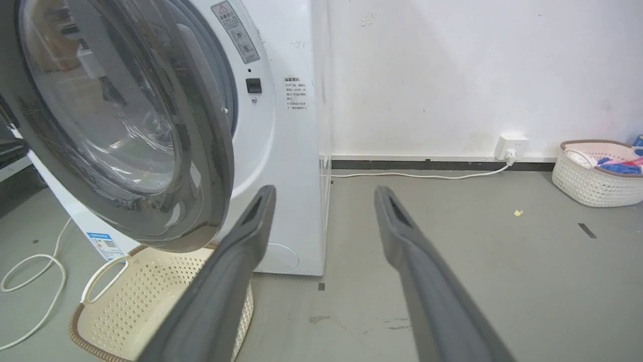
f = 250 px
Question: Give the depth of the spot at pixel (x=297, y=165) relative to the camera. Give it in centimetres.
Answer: 42.3 centimetres.

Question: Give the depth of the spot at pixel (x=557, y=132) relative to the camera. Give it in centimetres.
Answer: 88.2 centimetres.

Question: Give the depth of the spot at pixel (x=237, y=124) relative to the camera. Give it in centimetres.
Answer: 41.2 centimetres.

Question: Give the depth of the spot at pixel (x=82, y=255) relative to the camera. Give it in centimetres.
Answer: 71.3 centimetres.

